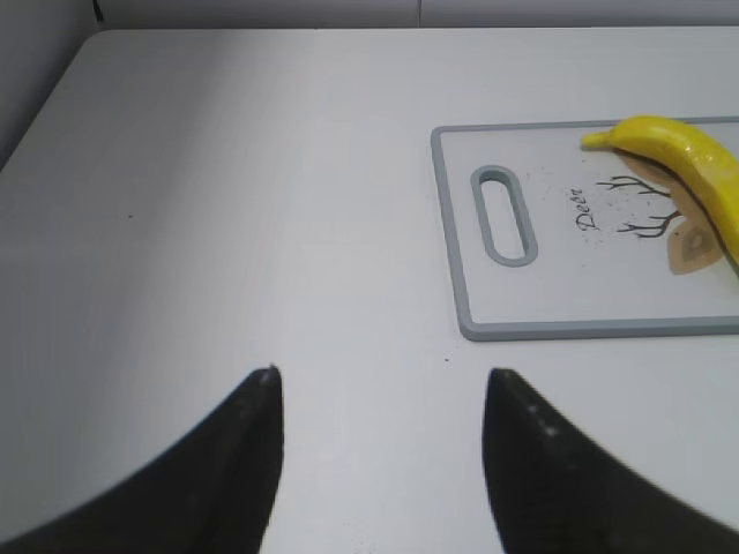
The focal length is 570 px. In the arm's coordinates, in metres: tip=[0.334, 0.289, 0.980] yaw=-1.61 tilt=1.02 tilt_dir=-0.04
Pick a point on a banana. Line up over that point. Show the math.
Banana: pixel (678, 144)
Where the gripper would land: below the image
Gap right in the image ≈ 0.245 m
Gap up in the image ≈ 0.313 m
Image right, in the arm's axes = (cos(yaw), sin(yaw)) = (cos(-1.61), sin(-1.61)) = (-0.039, -0.999)
Image up, in the arm's axes = (-sin(yaw), cos(yaw)) = (0.999, -0.039)
Move = gap right * image right + gap up * image up = 0.245 * (-0.039, -0.999) + 0.313 * (0.999, -0.039) = (0.303, -0.257) m
Target = tip + move = (0.334, 0.289) + (0.303, -0.257) = (0.637, 0.032) m
Distance to move = sqrt(0.303^2 + (-0.257)^2) = 0.397 m
Lined up already (within 0.02 m)? 0.397 >= 0.02, so no
